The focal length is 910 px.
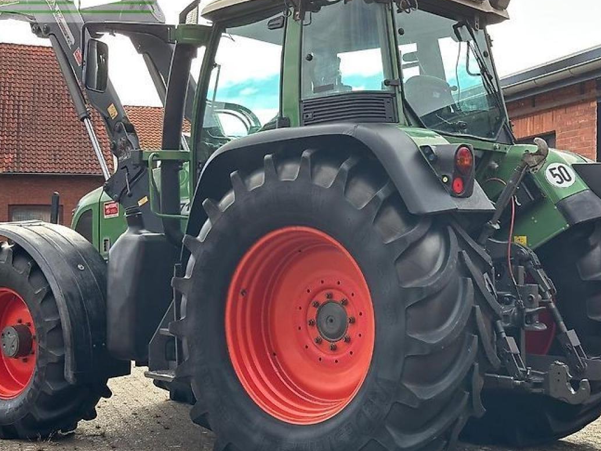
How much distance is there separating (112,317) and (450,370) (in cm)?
233

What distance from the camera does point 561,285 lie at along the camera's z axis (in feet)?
16.5

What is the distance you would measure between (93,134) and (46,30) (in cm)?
94

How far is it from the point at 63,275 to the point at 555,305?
289cm

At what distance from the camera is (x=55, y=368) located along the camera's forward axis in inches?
216

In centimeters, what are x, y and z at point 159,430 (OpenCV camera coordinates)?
(-92, 135, 601)

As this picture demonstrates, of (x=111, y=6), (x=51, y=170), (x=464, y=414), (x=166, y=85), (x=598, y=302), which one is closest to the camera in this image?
(x=464, y=414)

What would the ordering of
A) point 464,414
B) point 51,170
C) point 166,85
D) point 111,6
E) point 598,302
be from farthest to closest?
point 51,170 > point 111,6 > point 166,85 > point 598,302 > point 464,414

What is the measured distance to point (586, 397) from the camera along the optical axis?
416 cm

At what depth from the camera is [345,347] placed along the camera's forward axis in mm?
4349

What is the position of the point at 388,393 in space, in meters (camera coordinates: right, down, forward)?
(0.36, 0.70, 3.80)

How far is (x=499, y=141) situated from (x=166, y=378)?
7.43 feet

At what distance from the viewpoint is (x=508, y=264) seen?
14.4 feet

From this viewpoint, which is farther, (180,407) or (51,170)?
(51,170)

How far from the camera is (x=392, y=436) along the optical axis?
3783 millimetres

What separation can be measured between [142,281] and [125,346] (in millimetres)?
386

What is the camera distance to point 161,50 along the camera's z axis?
6603mm

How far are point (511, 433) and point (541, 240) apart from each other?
1.25 metres

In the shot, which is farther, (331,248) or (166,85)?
(166,85)

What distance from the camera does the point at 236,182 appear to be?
174 inches

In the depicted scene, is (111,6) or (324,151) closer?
(324,151)

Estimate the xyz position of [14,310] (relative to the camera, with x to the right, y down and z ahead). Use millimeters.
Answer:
(-1900, 564, 6078)

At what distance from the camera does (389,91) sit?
14.9 feet
